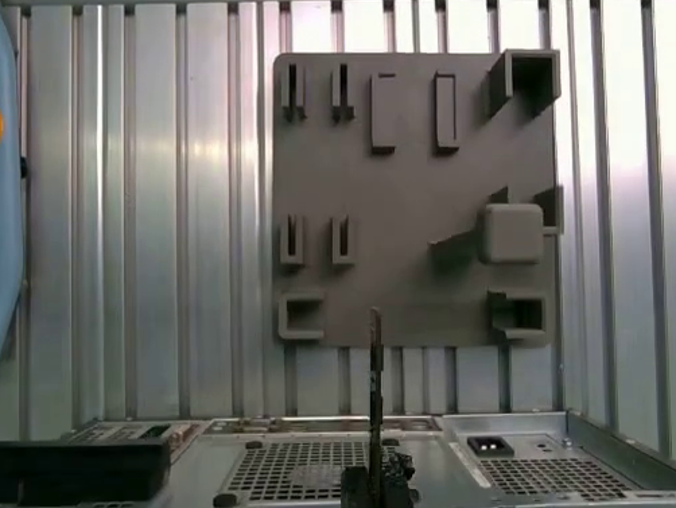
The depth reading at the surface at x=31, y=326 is 15.4 inches.
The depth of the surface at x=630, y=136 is 15.9 inches.
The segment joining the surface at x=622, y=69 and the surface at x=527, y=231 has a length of 9.3 inches.
